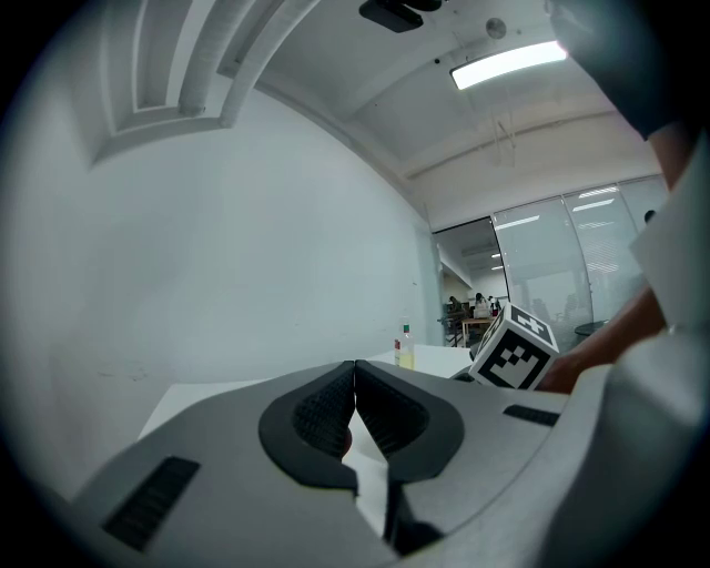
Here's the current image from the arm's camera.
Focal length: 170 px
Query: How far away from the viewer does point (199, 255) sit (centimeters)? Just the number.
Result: 45.9
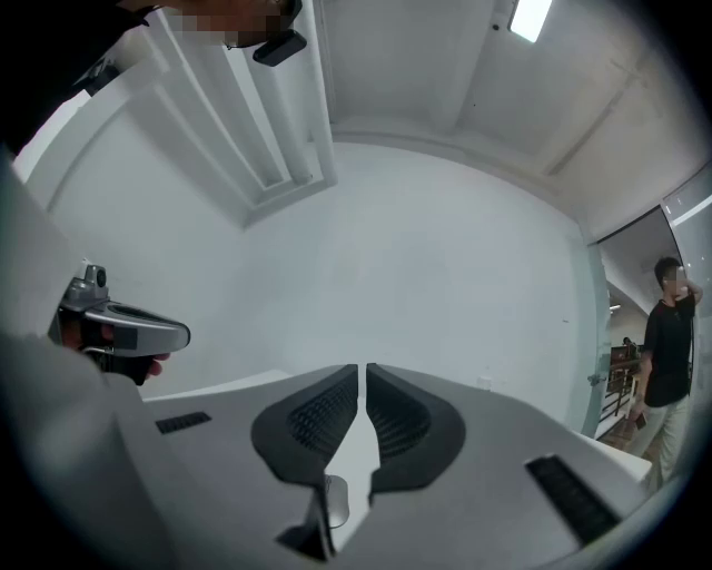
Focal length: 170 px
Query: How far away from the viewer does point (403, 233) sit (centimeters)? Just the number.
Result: 85.9
